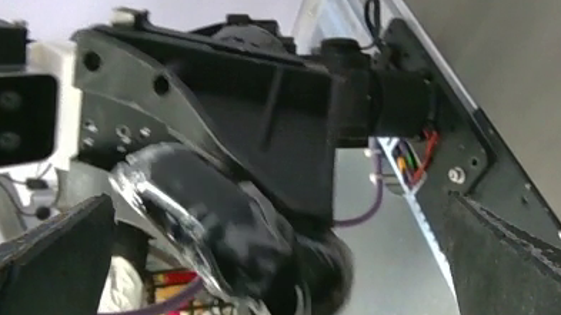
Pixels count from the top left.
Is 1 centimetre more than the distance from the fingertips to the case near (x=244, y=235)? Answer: no
